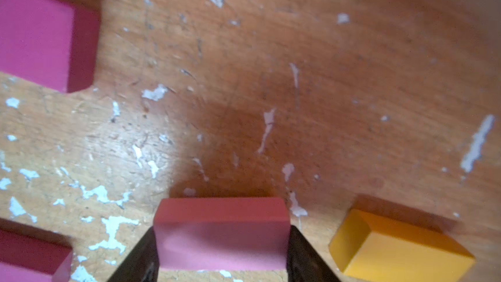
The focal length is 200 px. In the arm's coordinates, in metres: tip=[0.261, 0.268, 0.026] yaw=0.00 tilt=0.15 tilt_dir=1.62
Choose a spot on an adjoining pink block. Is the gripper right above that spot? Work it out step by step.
Adjoining pink block: pixel (212, 233)
Where the gripper would land: (224, 238)
Error right in the image ~ -0.006 m
Error up in the image ~ 0.009 m
Image right, in the arm's axes = (cos(yaw), sin(yaw)) = (cos(0.00), sin(0.00)) = (1.000, 0.000)
Image up, in the arm's axes = (-sin(yaw), cos(yaw)) = (0.000, 1.000)
Move = error right * image right + error up * image up = -0.006 * (1.000, 0.000) + 0.009 * (0.000, 1.000) = (-0.006, 0.009) m
Target = tip + move = (0.261, 0.268) + (-0.006, 0.009) = (0.255, 0.277) m
Distance to move = sqrt((-0.006)**2 + 0.009**2) = 0.011 m
Lined up (within 0.02 m)? 0.011 < 0.02, so yes
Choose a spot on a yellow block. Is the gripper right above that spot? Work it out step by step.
Yellow block: pixel (386, 251)
Where the gripper would land: (224, 238)
Error right in the image ~ 0.081 m
Error up in the image ~ -0.008 m
Image right, in the arm's axes = (cos(yaw), sin(yaw)) = (cos(0.00), sin(0.00)) = (1.000, 0.000)
Image up, in the arm's axes = (-sin(yaw), cos(yaw)) = (0.000, 1.000)
Move = error right * image right + error up * image up = 0.081 * (1.000, 0.000) + (-0.008) * (0.000, 1.000) = (0.081, -0.008) m
Target = tip + move = (0.261, 0.268) + (0.081, -0.008) = (0.342, 0.260) m
Distance to move = sqrt(0.081**2 + (-0.008)**2) = 0.081 m
Lined up (within 0.02 m)? 0.081 >= 0.02, so no
